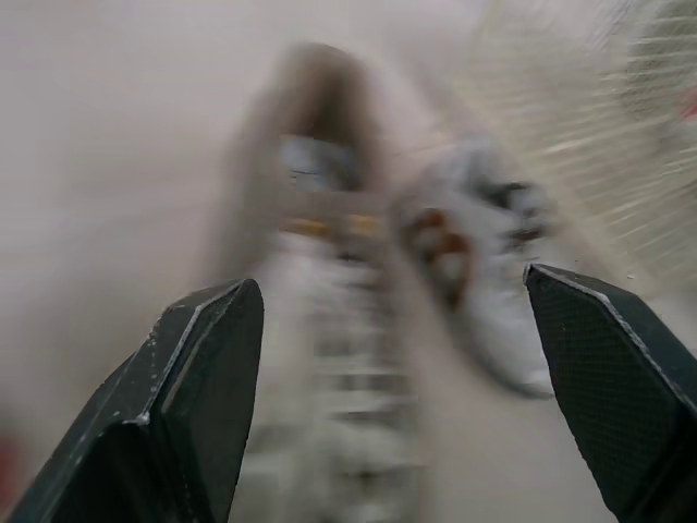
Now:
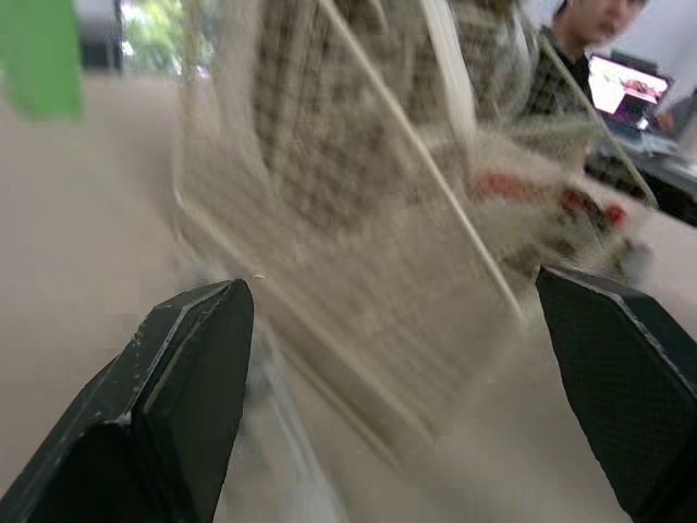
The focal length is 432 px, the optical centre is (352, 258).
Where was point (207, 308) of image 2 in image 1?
on the gripper
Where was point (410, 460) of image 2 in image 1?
hidden
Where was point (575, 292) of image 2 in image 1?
on the gripper
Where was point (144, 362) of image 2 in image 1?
on the gripper
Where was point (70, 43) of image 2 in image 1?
out of view
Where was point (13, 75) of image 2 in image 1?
out of view
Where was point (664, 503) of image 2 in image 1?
on the gripper
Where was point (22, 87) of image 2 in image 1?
out of view
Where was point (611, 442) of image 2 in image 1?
on the gripper
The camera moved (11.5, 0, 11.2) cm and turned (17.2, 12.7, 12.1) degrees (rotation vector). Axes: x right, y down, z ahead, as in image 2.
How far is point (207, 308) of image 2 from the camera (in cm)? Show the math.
In image 1: it moves with the camera, so can't triangulate
Estimated depth ≈ 7.5 cm
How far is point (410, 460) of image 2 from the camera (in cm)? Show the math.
In image 1: hidden, so can't triangulate
Estimated depth ≈ 19.9 cm
